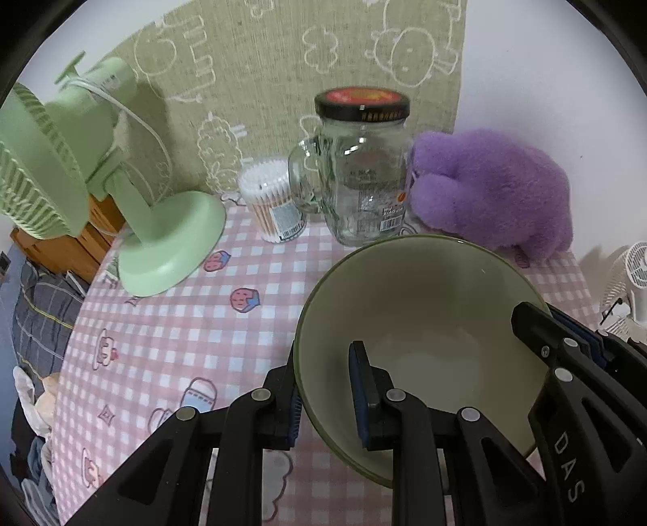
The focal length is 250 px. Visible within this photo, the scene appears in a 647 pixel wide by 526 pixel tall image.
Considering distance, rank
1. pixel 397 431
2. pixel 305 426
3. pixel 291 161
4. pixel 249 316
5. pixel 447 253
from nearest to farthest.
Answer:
1. pixel 397 431
2. pixel 447 253
3. pixel 305 426
4. pixel 291 161
5. pixel 249 316

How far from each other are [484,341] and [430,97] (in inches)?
9.56

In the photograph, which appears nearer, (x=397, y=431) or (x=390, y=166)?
(x=397, y=431)

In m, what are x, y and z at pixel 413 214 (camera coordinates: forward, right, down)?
(0.260, 0.098, -0.077)

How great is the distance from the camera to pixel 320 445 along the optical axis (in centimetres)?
15.0

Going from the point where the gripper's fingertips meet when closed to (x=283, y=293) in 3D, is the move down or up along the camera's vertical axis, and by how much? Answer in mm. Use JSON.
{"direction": "up", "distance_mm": 25}

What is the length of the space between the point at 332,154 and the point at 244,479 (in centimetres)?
19.3

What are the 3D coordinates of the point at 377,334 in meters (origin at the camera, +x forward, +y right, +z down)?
(0.143, 0.031, 0.030)

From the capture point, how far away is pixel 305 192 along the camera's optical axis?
8.41 inches

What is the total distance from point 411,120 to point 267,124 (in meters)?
0.164

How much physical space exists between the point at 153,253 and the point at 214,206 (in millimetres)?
96

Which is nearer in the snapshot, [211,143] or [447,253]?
[447,253]

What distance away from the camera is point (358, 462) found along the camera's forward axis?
0.068m

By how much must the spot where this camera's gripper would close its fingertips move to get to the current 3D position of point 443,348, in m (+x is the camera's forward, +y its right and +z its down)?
(0.009, 0.074, 0.006)

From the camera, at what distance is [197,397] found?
173 millimetres

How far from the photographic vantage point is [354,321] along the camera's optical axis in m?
0.131

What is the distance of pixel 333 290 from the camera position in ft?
0.396

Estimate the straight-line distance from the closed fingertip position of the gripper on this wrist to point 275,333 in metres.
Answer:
0.083

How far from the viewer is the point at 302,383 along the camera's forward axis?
0.086 metres

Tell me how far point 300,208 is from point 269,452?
21.4 cm

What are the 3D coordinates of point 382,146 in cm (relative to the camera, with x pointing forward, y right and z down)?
(15.8, 4.1, -9.9)

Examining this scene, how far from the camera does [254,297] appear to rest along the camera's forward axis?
222mm

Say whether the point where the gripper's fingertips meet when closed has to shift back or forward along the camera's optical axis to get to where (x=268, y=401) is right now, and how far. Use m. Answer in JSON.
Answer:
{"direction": "back", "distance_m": 0.058}

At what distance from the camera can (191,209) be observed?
27.6 cm

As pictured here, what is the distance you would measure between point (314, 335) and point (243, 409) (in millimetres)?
48

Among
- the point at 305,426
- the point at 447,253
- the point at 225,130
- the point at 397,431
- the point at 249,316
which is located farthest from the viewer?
the point at 225,130

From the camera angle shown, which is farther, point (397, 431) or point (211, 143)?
point (211, 143)
